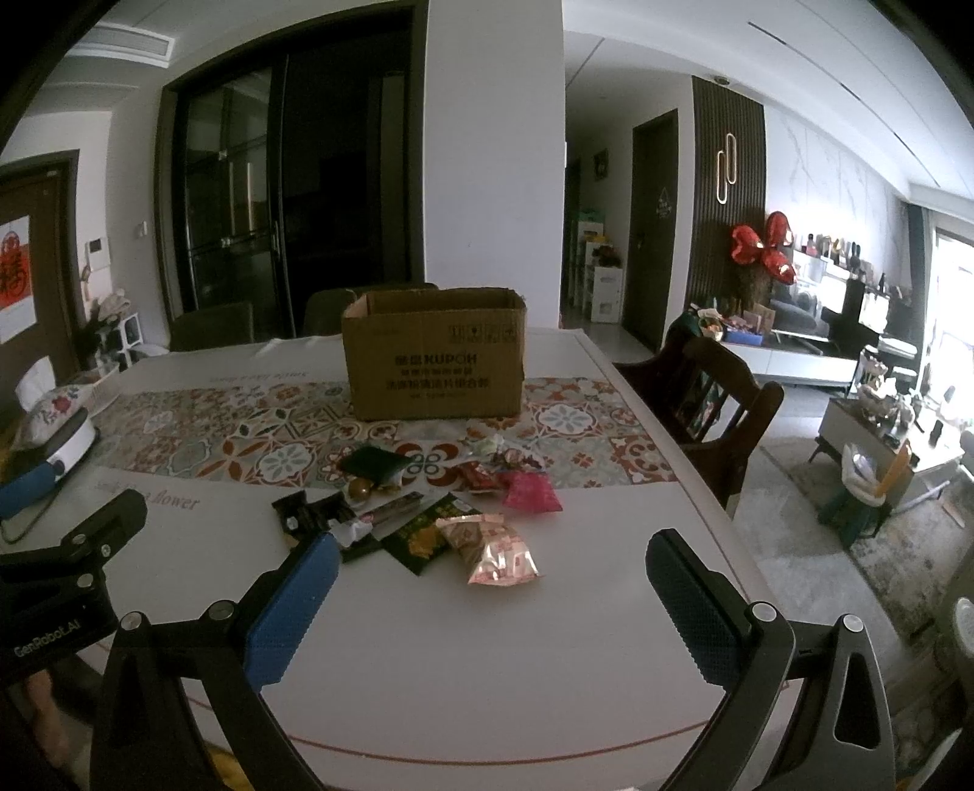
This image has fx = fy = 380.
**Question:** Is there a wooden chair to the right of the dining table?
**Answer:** Yes, there is

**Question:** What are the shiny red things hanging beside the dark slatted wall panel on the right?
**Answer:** Red balloons

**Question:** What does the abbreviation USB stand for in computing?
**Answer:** Universal Serial Bus

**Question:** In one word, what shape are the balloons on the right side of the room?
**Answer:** Heart

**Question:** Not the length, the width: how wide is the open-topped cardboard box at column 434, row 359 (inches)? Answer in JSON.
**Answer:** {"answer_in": 8.9}

